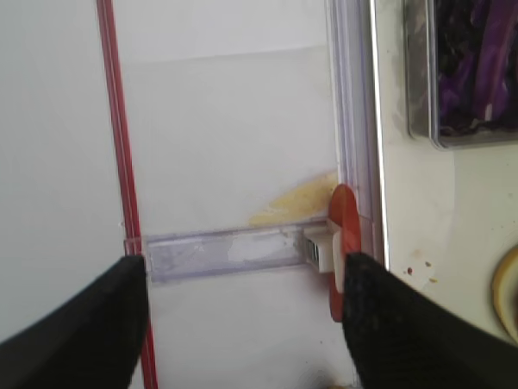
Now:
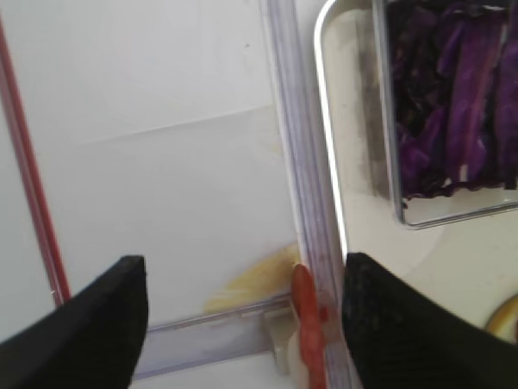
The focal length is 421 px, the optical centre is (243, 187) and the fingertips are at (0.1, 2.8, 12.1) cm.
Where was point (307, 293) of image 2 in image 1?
[349, 208]
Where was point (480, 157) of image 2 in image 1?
[503, 98]
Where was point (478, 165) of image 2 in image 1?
[501, 105]
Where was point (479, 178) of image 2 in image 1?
[501, 119]
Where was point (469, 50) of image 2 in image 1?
[497, 5]
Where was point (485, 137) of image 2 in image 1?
[508, 82]
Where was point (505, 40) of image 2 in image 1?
out of view
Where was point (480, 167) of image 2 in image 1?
[503, 108]
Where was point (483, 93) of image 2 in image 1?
[508, 42]
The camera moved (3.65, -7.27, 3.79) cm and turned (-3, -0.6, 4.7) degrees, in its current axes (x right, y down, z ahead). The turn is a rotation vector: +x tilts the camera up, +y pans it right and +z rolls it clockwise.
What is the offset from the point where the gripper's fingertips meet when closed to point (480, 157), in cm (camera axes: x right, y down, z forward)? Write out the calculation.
In image 1: (503, 98)
Lens distortion: small
With the camera's turn undone = (503, 98) rotated by (3, 0.6, -4.7) degrees = (504, 52)
Parallax in y = 52 - 157 = -105 px
Pixels from centre = 52 - 187 = -135 px
Depth = (focal length × move down - pixels from centre × move ahead) / parallax = (421 × (-7.27) - (-135) × 3.79) / (-105) = (-3060.67 - (-511.65)) / (-105) = -2549.02 / (-105) = 24.3 cm
Right of the camera ≈ 13.5 cm
Down from the camera ≈ -1.7 cm
From the fingertips = (right, down, depth) - fingertips = (13.5, -1.7, 24.3) - (0.1, 2.8, 12.1) = (13.4, -4.5, 12.2) cm
Would the fingertips close on that exact spot? no
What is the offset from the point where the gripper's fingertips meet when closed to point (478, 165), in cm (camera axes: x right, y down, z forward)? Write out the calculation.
In image 1: (501, 105)
Lens distortion: small
With the camera's turn undone = (501, 105) rotated by (3, 0.6, -4.7) degrees = (502, 60)
Parallax in y = 60 - 165 = -105 px
Pixels from centre = 60 - 187 = -127 px
Depth = (focal length × move down - pixels from centre × move ahead) / parallax = (421 × (-7.27) - (-127) × 3.79) / (-105) = (-3060.67 - (-481.33)) / (-105) = -2579.34 / (-105) = 24.6 cm
Right of the camera = (x - centre x) × depth / focal length = (478 - 243) × 24.6 / 421 = 13.7 cm
Down from the camera = (y - centre y) × depth / focal length = (165 - 187) × 24.6 / 421 = -1.3 cm
From the fingertips = (right, down, depth) - fingertips = (13.7, -1.3, 24.6) - (0.1, 2.8, 12.1) = (13.6, -4.1, 12.5) cm
Would the fingertips close on that exact spot? no
